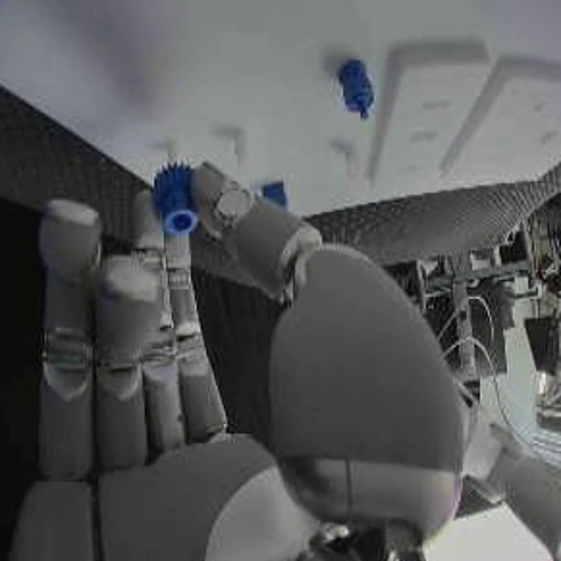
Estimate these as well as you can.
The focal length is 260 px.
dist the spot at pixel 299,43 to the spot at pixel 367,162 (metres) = 0.115
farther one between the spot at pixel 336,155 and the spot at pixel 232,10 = spot at pixel 336,155
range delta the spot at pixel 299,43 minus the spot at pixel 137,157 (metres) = -0.045
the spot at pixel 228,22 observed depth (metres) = 0.080
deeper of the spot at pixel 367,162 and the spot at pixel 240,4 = spot at pixel 367,162
